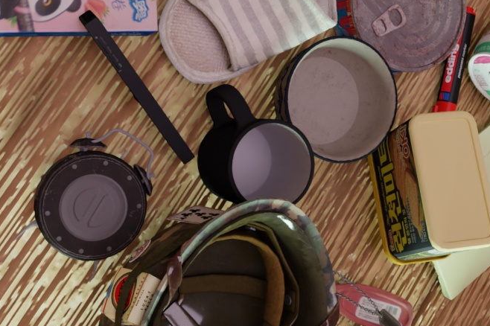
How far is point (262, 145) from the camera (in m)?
0.561
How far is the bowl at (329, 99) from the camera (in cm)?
64.4
